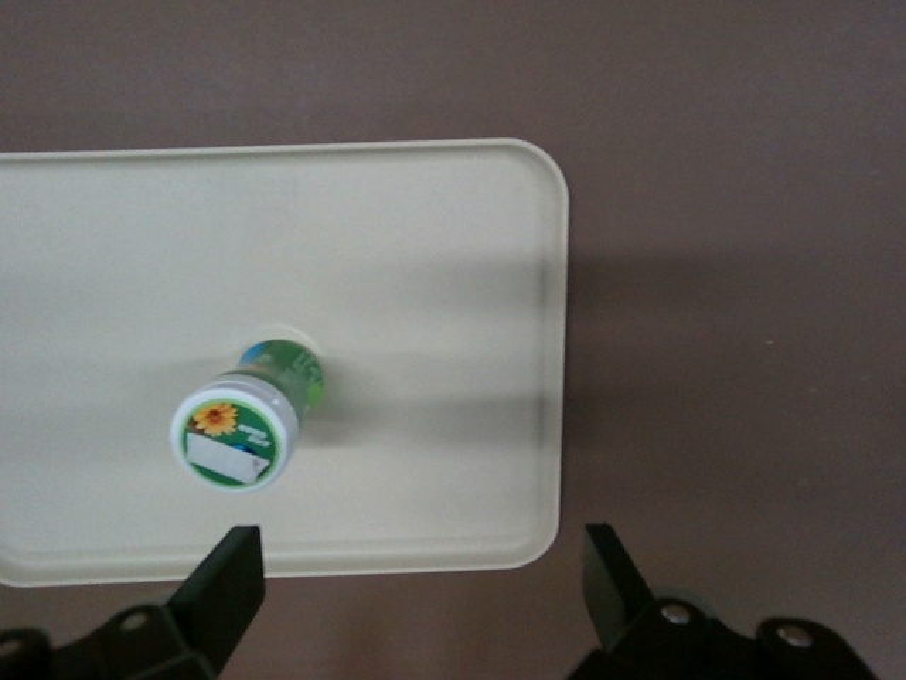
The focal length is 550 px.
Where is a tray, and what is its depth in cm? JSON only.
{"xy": [425, 282], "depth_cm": 31.6}
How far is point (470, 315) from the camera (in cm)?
32.2
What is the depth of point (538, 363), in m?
0.331
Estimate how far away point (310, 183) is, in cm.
29.9
